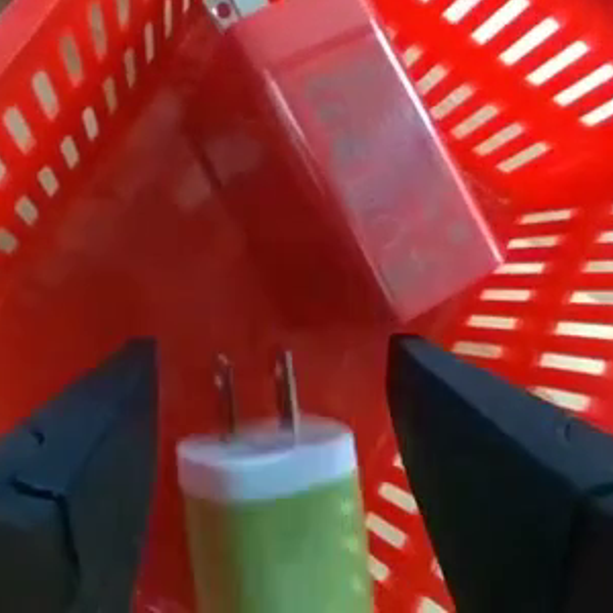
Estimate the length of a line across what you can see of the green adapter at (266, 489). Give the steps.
Actual size ≈ 3.1 cm
Opposite edges: (185, 498), (358, 481)
Size in pixels = √((358 - 185)² + (498 - 481)²) = 174 px
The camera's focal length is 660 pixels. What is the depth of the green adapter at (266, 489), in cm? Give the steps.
Depth = focal length × actual size / size in pixels = 660 × 3.1 / 174 = 11.8 cm
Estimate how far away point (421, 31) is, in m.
0.136
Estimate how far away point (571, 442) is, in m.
0.069
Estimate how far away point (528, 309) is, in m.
0.135
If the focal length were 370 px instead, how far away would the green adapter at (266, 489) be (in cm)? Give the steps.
Depth = focal length × actual size / size in pixels = 370 × 3.1 / 174 = 6.6 cm
